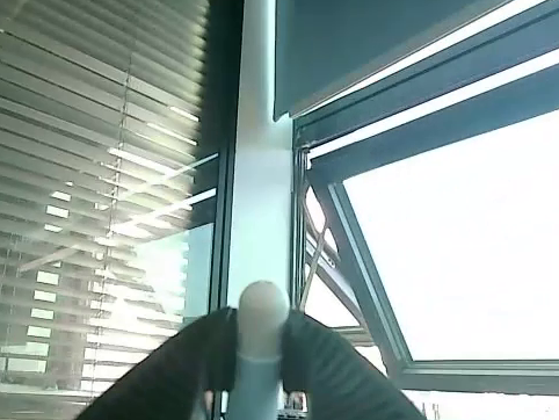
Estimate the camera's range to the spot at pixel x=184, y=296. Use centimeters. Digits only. 84.4
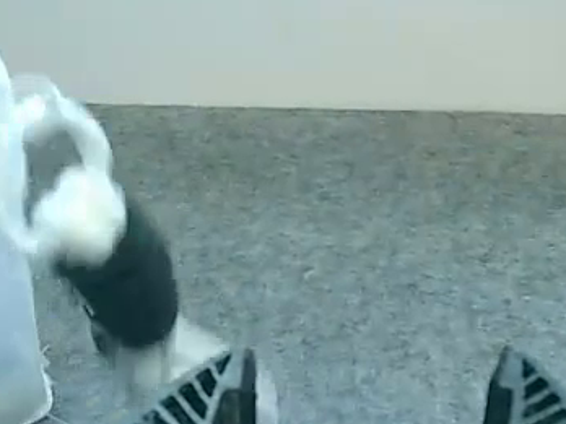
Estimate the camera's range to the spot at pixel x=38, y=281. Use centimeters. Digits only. 35.1
